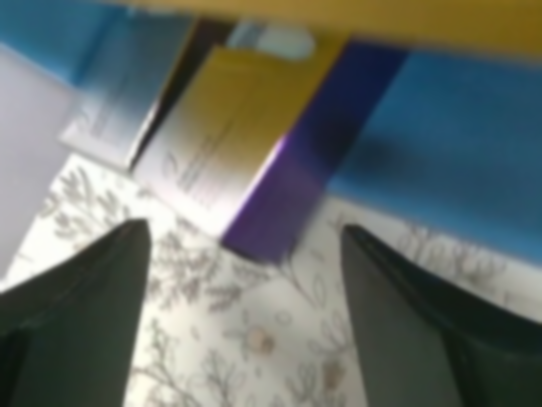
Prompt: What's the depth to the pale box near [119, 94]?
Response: 193 mm

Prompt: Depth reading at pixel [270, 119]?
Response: 159 mm

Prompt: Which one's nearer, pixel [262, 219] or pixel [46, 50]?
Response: pixel [262, 219]

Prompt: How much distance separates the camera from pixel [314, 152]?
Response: 171 mm

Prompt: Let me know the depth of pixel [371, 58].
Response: 171 mm

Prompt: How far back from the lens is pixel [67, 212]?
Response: 268 mm

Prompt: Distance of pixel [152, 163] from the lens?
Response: 176 mm

